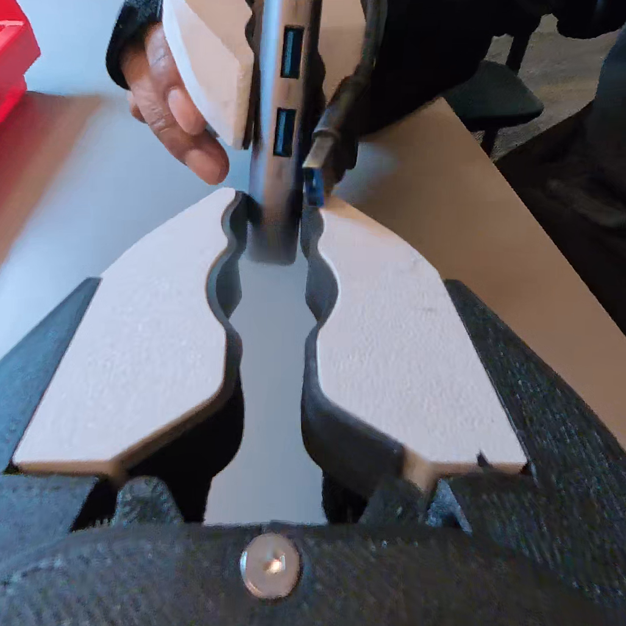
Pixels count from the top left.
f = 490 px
What's the camera's distance to the point at (x=110, y=270), in centimetres? Answer in a sentence. Answer: From where the picture was taken, the point at (x=110, y=270) is about 9.3 cm away.
Which one is more in the foreground, the point at (x=62, y=389) or the point at (x=198, y=618)? Answer in a sentence. Answer: The point at (x=62, y=389) and the point at (x=198, y=618) differ in depth, and the closer of them is the point at (x=198, y=618).
Checking: how far is the point at (x=150, y=83) from my camera right now, in centimetres? Answer in a sentence. Answer: The camera's distance to the point at (x=150, y=83) comes out to 18.6 cm.
